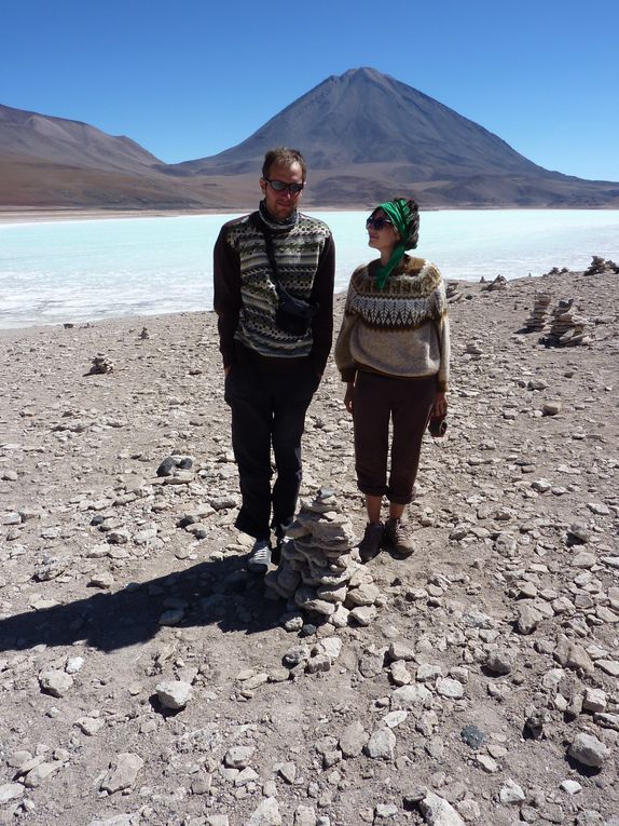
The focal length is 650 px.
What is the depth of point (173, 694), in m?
2.242
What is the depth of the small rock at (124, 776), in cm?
197.9
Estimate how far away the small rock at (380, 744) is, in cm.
205.7
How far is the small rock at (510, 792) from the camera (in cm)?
188.0
